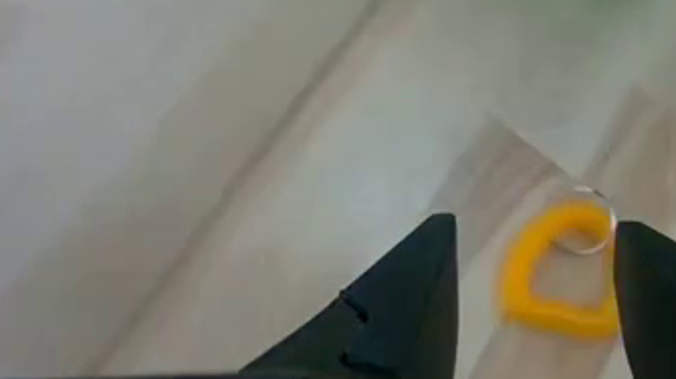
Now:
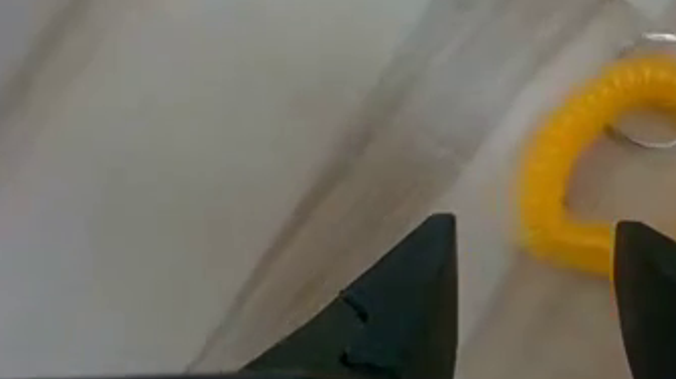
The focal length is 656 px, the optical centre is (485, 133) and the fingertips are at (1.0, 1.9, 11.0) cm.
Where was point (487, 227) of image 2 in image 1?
[480, 305]
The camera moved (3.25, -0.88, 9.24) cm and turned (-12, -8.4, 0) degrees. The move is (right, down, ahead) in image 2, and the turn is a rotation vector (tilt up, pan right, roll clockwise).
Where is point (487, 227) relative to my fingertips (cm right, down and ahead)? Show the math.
Match in image 1: (480, 305)
Lens distortion: small
Without the rotation = (480, 305) rotated by (12, 8.4, 0) degrees = (576, 165)
Disparity in x = 576 - 487 = 89 px
Pixels from centre = 576 - 485 = 91 px
Depth = (focal length × move right - pixels from centre × move ahead) / disparity = (656 × 3.25 - 91 × 9.24) / 89 = (2132 - 840.84) / 89 = 1291.16 / 89 = 14.5 cm
Right of the camera = (x - centre x) × depth / focal length = (487 - 485) × 14.5 / 656 = 0.0 cm
Down from the camera = (y - centre y) × depth / focal length = (227 - 133) × 14.5 / 656 = 2.1 cm
From the fingertips = (right, down, depth) - fingertips = (0.0, 2.1, 14.5) - (1.0, 1.9, 11.0) = (-1.0, 0.2, 3.5) cm
Between the fingers? no
